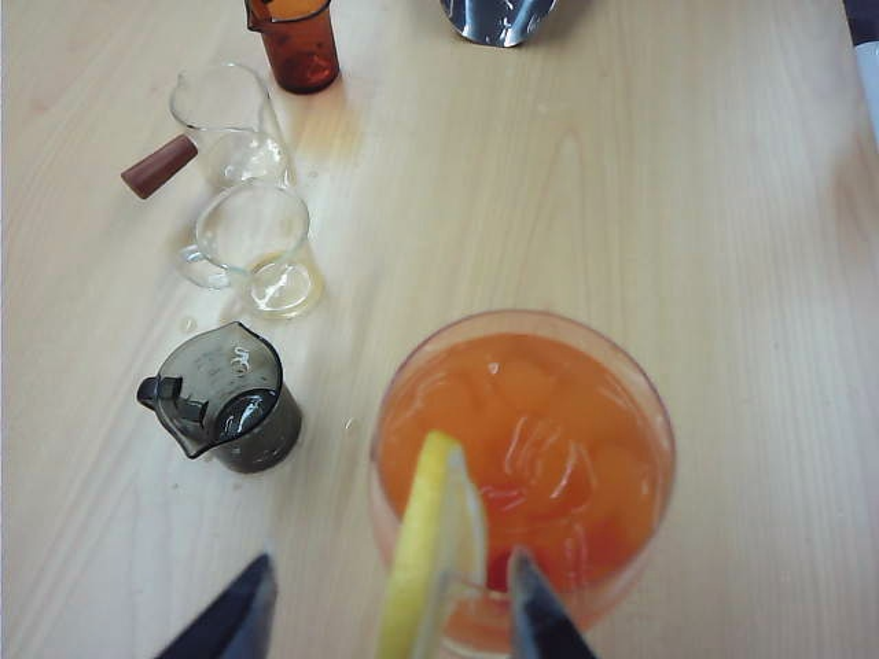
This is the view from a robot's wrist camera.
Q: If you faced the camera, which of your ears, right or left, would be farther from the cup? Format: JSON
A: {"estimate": "left"}
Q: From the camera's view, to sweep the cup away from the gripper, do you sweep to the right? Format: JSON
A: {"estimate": "no"}
